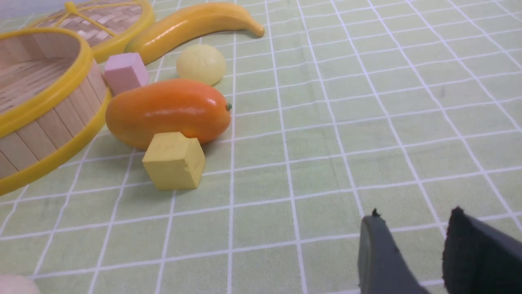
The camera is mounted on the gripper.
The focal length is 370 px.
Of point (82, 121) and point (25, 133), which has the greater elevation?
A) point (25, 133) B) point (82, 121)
A)

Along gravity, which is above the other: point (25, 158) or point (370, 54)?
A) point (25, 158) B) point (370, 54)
A)

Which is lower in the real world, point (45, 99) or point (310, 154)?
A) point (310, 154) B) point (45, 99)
A)

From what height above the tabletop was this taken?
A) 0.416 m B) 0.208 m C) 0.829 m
B)

